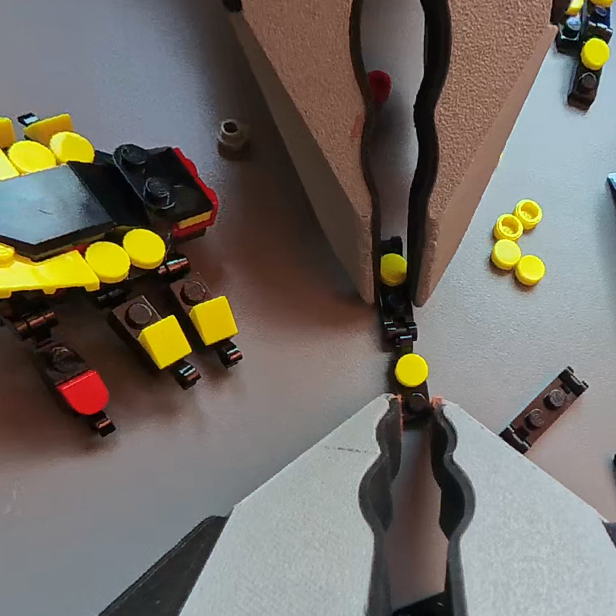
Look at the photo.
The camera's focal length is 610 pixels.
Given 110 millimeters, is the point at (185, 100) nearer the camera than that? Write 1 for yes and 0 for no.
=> 0
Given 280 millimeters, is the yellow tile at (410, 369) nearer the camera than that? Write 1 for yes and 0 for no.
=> 1
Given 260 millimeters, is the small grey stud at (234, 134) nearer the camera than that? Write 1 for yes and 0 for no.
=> 1
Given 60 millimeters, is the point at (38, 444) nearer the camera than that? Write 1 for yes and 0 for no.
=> 0
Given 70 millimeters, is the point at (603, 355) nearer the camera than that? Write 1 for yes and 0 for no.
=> 0
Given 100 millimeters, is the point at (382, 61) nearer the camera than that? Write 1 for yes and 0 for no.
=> 0
